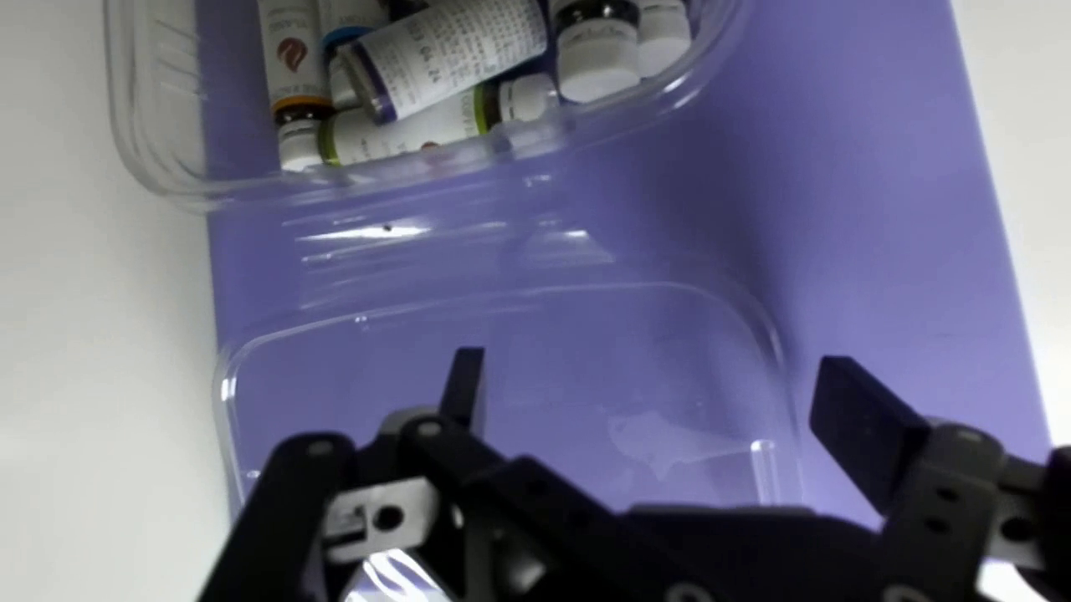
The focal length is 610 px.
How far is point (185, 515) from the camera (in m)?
0.25
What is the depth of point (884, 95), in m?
0.18
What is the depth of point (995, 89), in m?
0.17
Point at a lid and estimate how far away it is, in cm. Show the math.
Location: (299, 147)
Edges: (298, 121), (302, 170)
Apparent size = √((302 − 298)² + (170 − 121)²) = 49 px
Real size ≈ 1.6 cm
Distance from the camera = focal length × real size ÷ apparent size = 610 × 1.6 ÷ 49 = 19.9 cm
